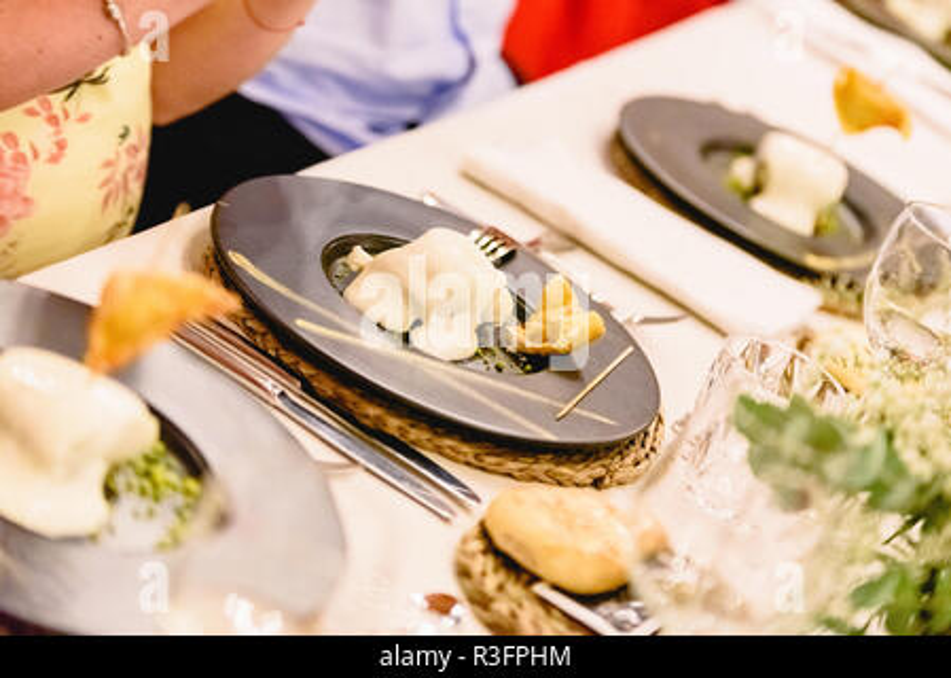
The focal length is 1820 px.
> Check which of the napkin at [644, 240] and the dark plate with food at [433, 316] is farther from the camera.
napkin
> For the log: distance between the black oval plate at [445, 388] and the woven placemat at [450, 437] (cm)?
2.9
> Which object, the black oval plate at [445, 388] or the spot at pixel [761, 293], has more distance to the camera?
spot at pixel [761, 293]
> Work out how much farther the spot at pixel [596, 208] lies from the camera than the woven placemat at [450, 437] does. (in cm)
31.3
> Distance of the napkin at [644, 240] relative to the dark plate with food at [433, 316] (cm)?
30.1
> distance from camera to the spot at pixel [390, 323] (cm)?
111.1
